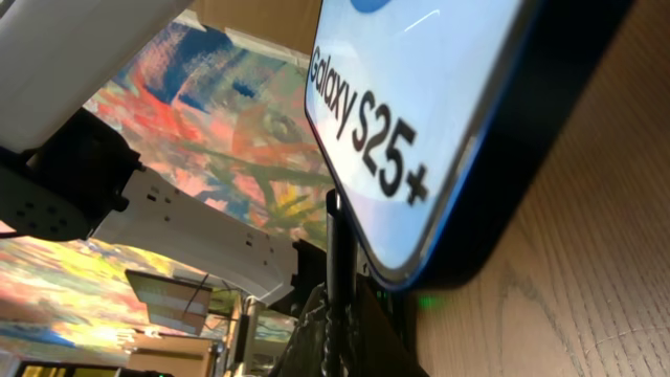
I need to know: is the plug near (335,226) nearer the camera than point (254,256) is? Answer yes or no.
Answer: yes
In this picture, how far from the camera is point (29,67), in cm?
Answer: Somewhere near 18.6 cm.
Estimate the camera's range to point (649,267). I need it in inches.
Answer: 8.1 in, roughly.
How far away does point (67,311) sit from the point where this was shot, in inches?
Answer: About 104.8 in.
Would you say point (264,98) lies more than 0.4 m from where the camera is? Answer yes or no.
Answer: yes
